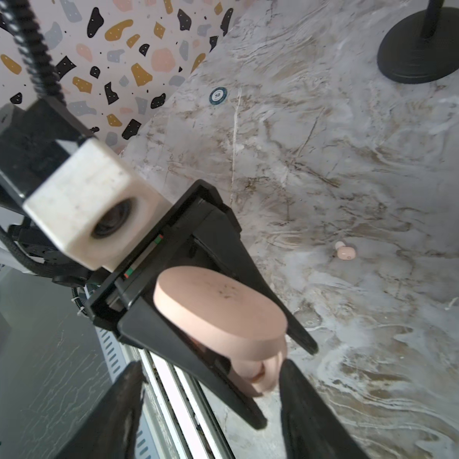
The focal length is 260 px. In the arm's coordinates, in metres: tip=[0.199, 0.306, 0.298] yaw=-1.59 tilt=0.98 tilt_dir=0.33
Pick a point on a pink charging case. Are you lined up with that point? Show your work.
Pink charging case: at (218, 301)
Spot straight below the gripper: (309, 356)
Error right in the picture ≈ 0.004 m
Error up in the picture ≈ 0.024 m
Picture right, in the arm's axes = (cos(yaw), sin(yaw)) = (cos(-1.59), sin(-1.59)) = (-0.019, -1.000)
Picture up, in the arm's axes = (-sin(yaw), cos(yaw)) = (1.000, -0.019)
Move = error right × picture right + error up × picture up = 0.004 × (-0.019, -1.000) + 0.024 × (1.000, -0.019) = (0.024, -0.004) m
New position = tip + move = (0.199, 0.306) + (0.024, -0.004) = (0.223, 0.302) m
Distance to move = √(0.024² + (-0.004)²) = 0.024 m
Lined up (within 0.02 m)? 0.024 ≥ 0.02, so no
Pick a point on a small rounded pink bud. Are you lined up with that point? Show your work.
Small rounded pink bud: at (346, 252)
Spot straight below the gripper: (309, 356)
Error right in the picture ≈ 0.066 m
Error up in the picture ≈ 0.114 m
Picture right, in the arm's axes = (cos(yaw), sin(yaw)) = (cos(-1.59), sin(-1.59)) = (-0.019, -1.000)
Picture up, in the arm's axes = (-sin(yaw), cos(yaw)) = (1.000, -0.019)
Move = error right × picture right + error up × picture up = 0.066 × (-0.019, -1.000) + 0.114 × (1.000, -0.019) = (0.113, -0.068) m
New position = tip + move = (0.199, 0.306) + (0.113, -0.068) = (0.312, 0.238) m
Distance to move = √(0.113² + (-0.068)²) = 0.132 m
Lined up (within 0.02 m)? 0.132 ≥ 0.02, so no
